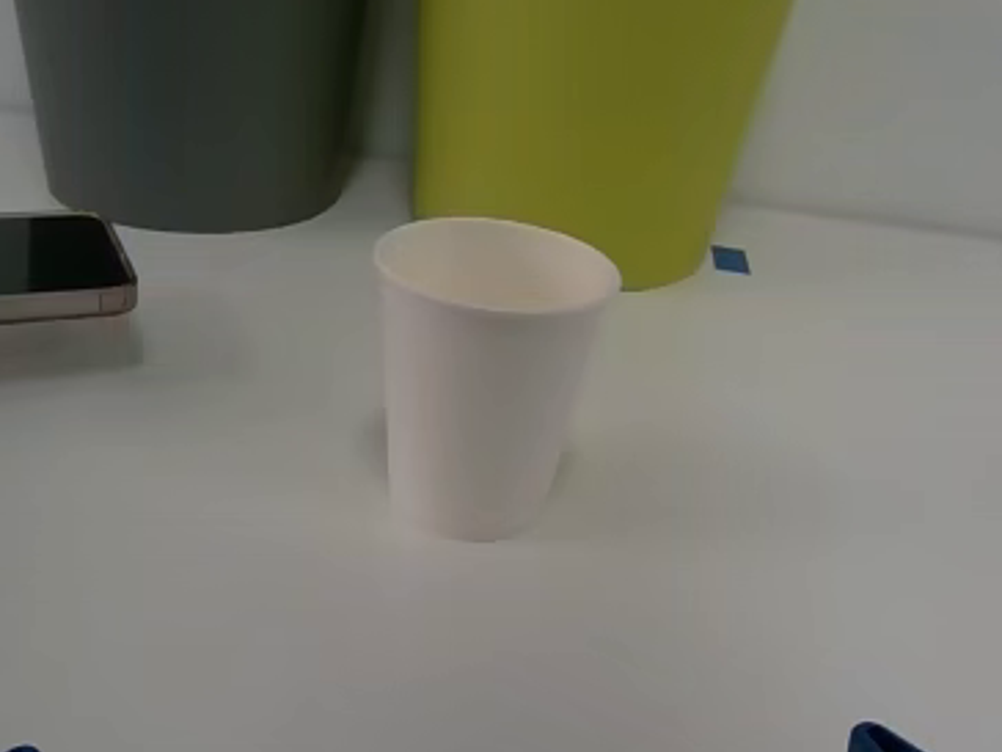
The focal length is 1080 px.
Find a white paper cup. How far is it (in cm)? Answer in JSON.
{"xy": [485, 356], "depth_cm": 29.2}
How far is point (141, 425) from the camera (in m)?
0.375
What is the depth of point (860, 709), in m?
0.290
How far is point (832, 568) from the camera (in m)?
0.345
